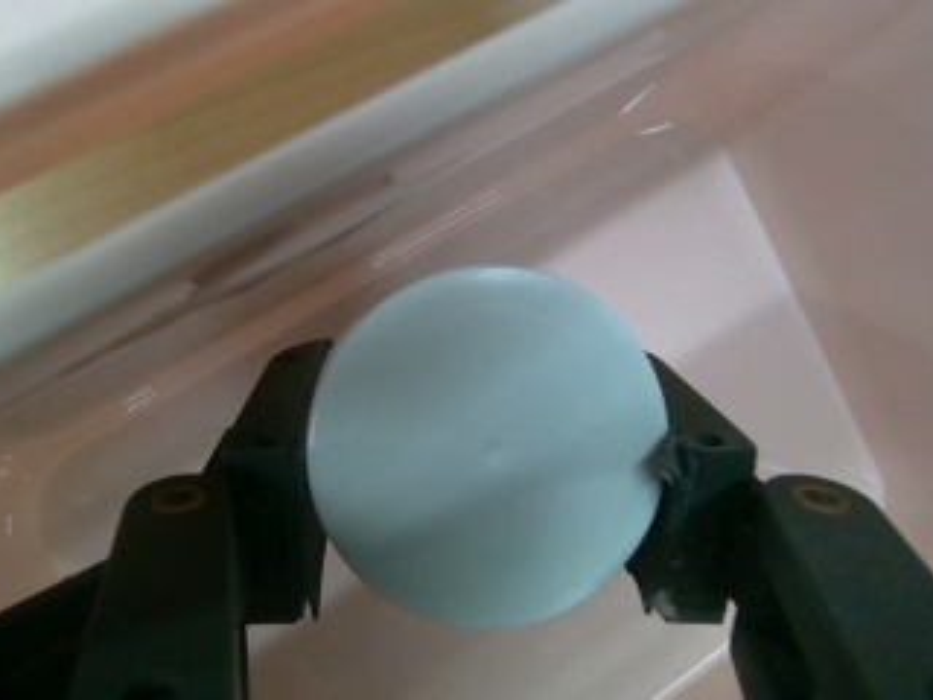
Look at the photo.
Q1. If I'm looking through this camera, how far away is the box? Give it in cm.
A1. 17.1 centimetres

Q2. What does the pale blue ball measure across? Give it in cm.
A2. 4.3 centimetres

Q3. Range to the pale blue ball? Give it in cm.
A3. 7.7 centimetres

